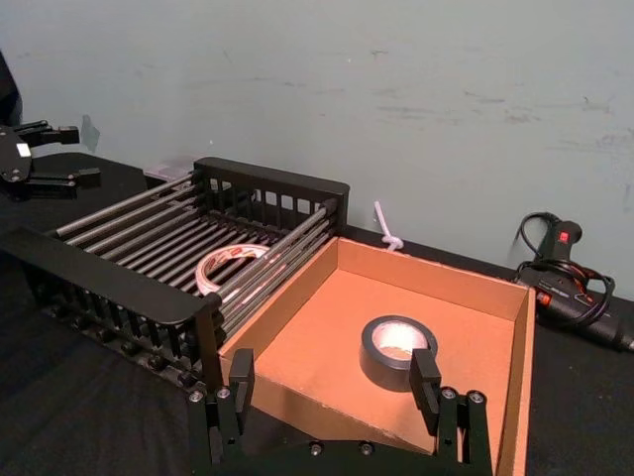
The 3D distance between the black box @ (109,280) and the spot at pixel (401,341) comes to 23 cm.
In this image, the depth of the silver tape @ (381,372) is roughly 29 cm.
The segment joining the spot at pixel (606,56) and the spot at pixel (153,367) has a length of 46 cm.
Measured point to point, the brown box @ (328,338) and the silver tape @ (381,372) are 7 cm apart.
